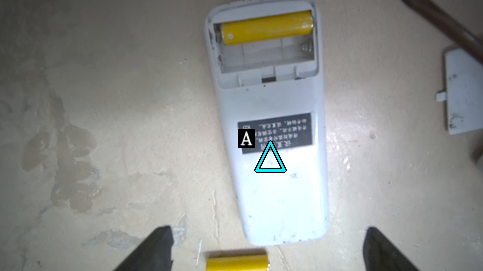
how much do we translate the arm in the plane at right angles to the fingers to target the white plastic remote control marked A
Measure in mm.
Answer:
4 to the right, then 5 up
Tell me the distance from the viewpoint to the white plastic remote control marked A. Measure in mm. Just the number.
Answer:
130
